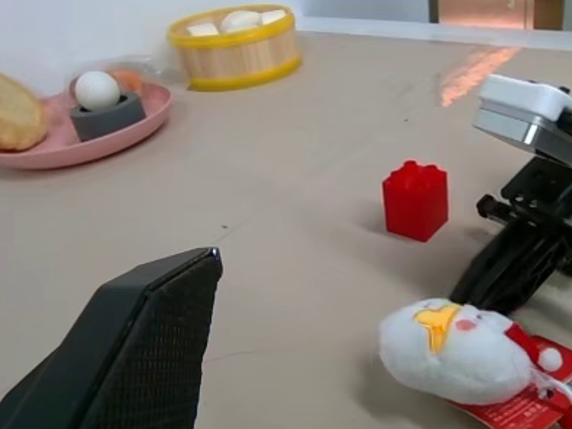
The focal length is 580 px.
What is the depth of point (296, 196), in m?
0.44
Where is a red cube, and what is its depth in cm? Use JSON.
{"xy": [413, 199], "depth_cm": 35.6}
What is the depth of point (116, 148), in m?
0.54
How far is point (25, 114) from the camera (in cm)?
58.1
